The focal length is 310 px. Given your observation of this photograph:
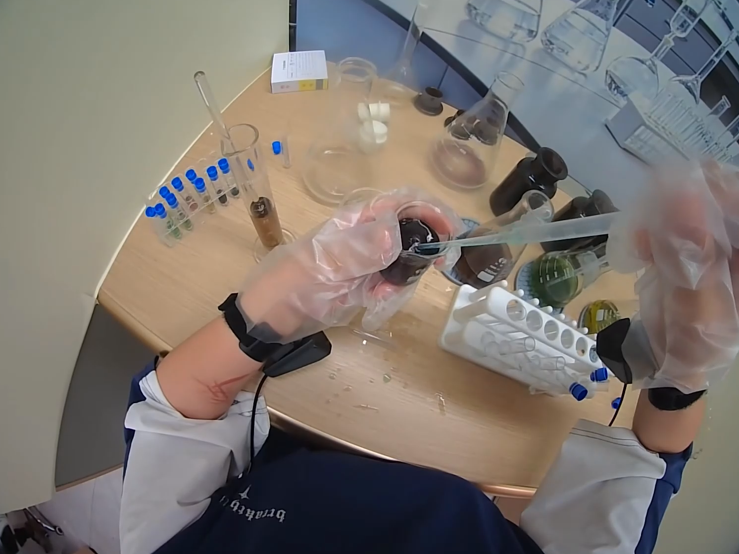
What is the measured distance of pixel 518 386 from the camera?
357 mm

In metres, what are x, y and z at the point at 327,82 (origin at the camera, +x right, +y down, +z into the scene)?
(-0.072, -0.326, 0.433)

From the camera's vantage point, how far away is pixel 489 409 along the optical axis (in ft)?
1.120

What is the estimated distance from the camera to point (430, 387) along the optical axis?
0.340 meters

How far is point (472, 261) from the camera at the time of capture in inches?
14.17

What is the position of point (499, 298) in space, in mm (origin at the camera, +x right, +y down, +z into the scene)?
(121, 21, 267)

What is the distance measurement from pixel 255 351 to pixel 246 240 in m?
0.164

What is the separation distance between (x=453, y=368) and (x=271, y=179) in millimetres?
343

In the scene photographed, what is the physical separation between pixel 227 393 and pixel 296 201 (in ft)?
0.813

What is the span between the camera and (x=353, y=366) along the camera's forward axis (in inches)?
13.18

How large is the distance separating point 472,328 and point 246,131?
0.416 metres

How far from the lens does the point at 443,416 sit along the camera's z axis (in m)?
0.331

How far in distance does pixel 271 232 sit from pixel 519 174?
322mm

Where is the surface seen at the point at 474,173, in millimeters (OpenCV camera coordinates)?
(158, -156, 424)

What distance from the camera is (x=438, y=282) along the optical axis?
14.92 inches

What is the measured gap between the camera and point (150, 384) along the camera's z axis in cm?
24.2

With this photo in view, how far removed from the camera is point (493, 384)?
1.162 feet
